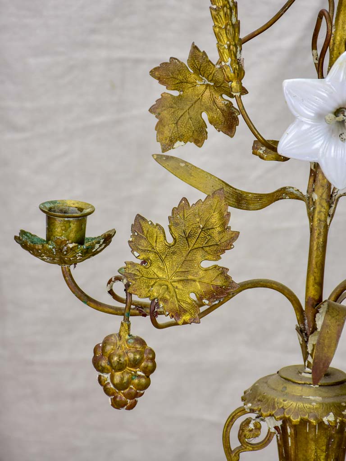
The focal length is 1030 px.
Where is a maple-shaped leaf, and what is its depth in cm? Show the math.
Location: (183, 257)
Edges: (159, 303), (220, 189)
Size in the image = √((220 − 159)² + (303 − 189)²) = 129 px
Physical size ≈ 7.4 cm
Depth = focal length × physical size ÷ size in the image = 1030 × 7.4 ÷ 129 = 59.1 cm
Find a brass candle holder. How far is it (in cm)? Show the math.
Location: (66, 219)
Edges: (39, 209), (85, 223)
Size in the image = √((85 − 39)² + (223 − 209)²) = 48 px
Physical size ≈ 2.9 cm
Depth = focal length × physical size ÷ size in the image = 1030 × 2.9 ÷ 48 = 62.2 cm
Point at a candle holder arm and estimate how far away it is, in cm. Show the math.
Location: (102, 305)
Edges: (64, 280), (161, 314)
Size in the image = √((161 − 64)² + (314 − 280)²) = 103 px
Physical size ≈ 6.2 cm
Depth = focal length × physical size ÷ size in the image = 1030 × 6.2 ÷ 103 = 62.0 cm
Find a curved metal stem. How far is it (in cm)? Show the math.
Location: (239, 291)
Edges: (150, 313), (295, 295)
Size in the image = √((295 − 150)² + (313 − 295)²) = 146 px
Physical size ≈ 8.9 cm
Depth = focal length × physical size ÷ size in the image = 1030 × 8.9 ÷ 146 = 62.8 cm
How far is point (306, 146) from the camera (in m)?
0.58
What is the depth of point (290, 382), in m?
0.62
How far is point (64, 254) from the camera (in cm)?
59.4
